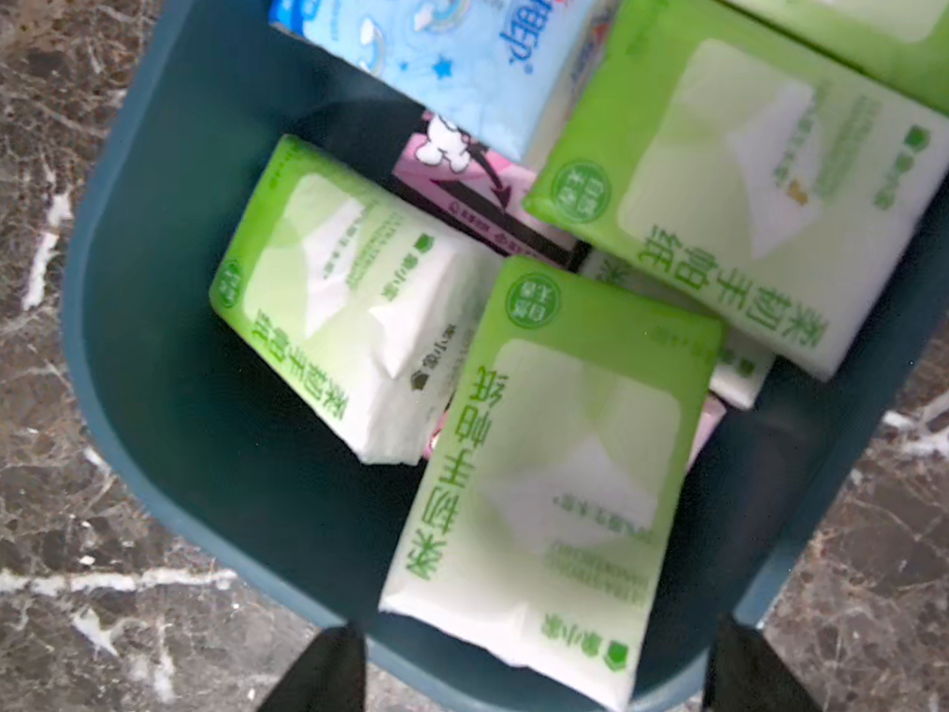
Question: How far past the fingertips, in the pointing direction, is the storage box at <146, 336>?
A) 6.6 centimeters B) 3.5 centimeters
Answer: A

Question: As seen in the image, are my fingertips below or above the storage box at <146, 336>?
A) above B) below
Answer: B

